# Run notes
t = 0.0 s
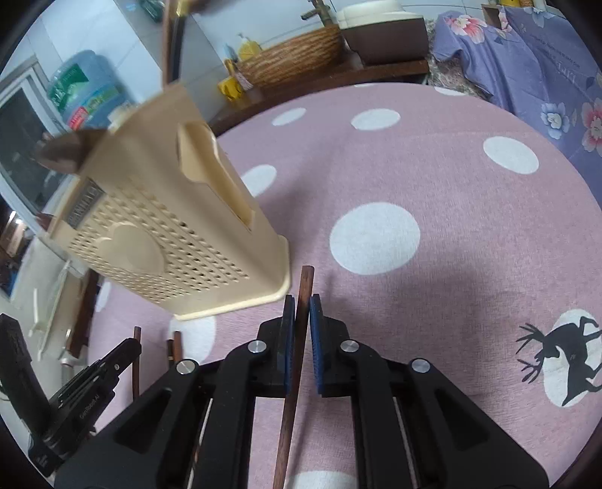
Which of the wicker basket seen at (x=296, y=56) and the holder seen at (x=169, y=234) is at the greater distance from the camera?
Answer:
The wicker basket.
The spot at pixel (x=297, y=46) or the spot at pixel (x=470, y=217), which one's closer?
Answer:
The spot at pixel (x=470, y=217).
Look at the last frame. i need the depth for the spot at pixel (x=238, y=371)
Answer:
6.1 cm.
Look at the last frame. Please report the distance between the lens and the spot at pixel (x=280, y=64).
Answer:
51.5 cm.
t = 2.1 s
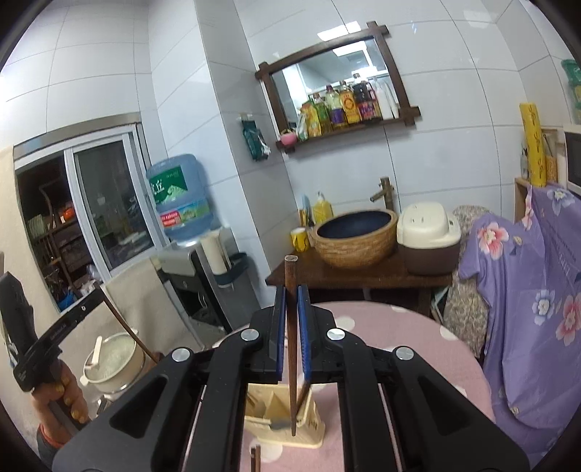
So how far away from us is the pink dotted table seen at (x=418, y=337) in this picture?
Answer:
44.9 cm.
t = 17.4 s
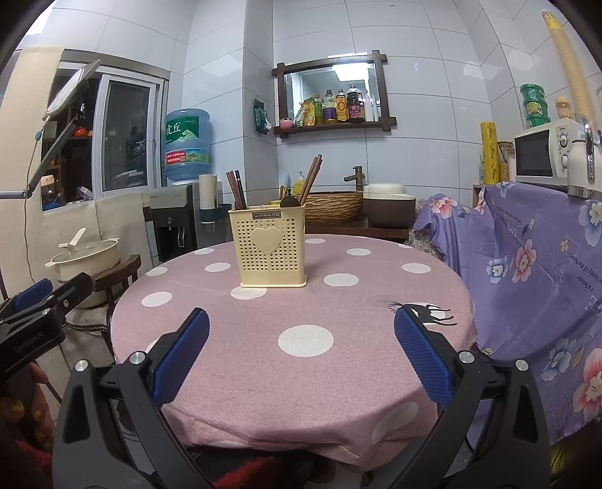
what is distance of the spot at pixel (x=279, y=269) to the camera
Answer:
44.0 cm.
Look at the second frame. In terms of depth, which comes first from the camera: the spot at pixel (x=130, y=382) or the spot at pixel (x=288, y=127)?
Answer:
The spot at pixel (x=130, y=382).
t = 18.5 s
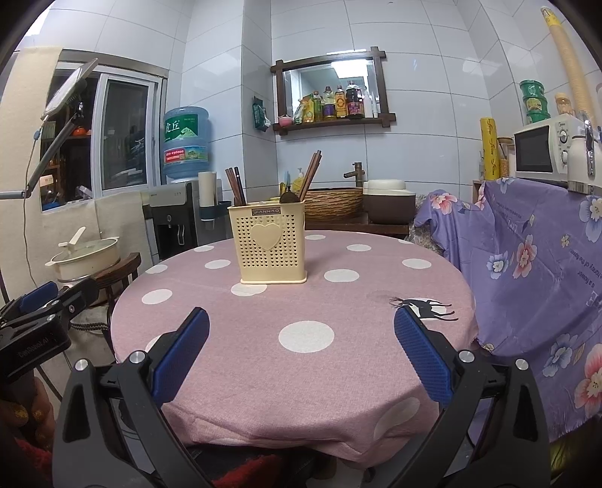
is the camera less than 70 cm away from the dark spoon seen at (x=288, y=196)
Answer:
Yes.
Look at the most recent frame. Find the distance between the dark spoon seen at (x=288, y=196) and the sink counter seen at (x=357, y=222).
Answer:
68.2 cm.
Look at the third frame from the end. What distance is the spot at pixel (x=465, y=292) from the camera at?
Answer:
58.6 cm.
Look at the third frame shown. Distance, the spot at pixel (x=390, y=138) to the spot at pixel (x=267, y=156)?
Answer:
77.1 cm.
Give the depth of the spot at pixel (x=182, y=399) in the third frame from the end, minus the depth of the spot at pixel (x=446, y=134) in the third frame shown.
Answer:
-105.2 cm.
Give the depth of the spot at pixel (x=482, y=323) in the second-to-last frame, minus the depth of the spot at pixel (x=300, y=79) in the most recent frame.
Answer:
-66.6 cm.
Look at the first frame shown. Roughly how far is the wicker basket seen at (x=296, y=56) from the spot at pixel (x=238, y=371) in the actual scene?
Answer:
71.1 cm.
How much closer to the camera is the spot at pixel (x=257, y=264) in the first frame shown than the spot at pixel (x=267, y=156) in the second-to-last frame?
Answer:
122.4 cm.
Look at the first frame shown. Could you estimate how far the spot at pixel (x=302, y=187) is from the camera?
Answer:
24.3 cm.
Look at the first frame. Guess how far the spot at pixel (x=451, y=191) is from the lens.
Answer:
16.3 cm.
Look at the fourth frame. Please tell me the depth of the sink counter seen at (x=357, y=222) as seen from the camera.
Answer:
102.0 cm.
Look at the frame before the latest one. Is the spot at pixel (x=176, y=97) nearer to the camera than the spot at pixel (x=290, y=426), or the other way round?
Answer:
The spot at pixel (x=290, y=426).
